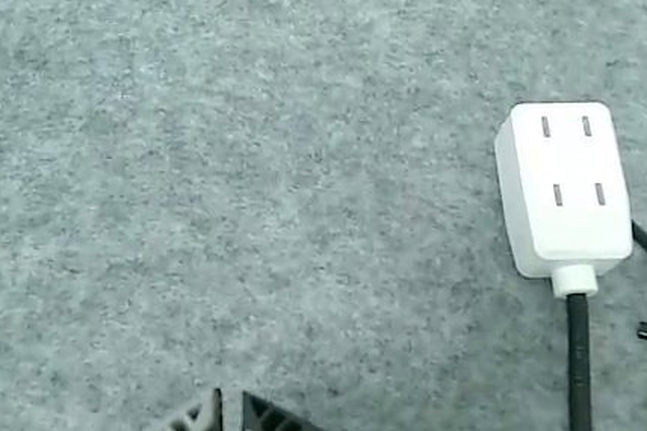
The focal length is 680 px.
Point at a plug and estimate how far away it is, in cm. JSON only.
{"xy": [557, 148], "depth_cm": 16.4}
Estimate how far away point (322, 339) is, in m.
0.162
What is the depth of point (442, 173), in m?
0.176
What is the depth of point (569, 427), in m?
0.160
